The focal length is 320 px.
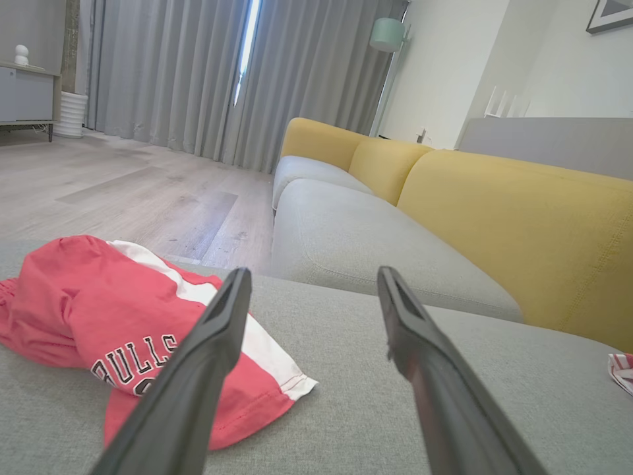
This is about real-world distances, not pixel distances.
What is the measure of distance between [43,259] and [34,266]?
0.03 meters

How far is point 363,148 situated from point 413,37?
128.8 centimetres

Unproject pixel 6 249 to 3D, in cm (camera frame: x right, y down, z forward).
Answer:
(-35.9, 1.4, 35.5)

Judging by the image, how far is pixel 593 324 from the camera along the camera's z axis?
2.304ft

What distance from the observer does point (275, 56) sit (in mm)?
3331

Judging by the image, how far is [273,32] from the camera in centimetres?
326.4

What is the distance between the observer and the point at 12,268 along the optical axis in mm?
318

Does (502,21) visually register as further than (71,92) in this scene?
No

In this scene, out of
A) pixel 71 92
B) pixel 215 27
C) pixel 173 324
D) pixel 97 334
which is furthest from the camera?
pixel 215 27

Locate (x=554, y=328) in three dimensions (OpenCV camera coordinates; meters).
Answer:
(0.548, 0.209, 0.727)

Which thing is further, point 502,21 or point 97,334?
point 502,21

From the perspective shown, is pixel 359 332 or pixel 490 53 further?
pixel 490 53

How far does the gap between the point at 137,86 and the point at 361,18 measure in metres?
2.37

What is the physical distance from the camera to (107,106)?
326.0 cm

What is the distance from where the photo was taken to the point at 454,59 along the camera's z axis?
2121 mm

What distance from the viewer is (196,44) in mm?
3199

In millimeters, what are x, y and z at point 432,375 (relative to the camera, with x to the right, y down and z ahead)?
(25, 30, 68)

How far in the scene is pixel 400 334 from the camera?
81 millimetres

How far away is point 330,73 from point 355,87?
0.993 feet

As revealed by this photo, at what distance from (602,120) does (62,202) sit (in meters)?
2.12

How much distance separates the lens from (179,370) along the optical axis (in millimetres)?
65

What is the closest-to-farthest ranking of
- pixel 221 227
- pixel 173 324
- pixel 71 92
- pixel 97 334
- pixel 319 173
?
pixel 97 334 → pixel 173 324 → pixel 221 227 → pixel 319 173 → pixel 71 92

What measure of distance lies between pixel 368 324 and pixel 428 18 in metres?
3.19
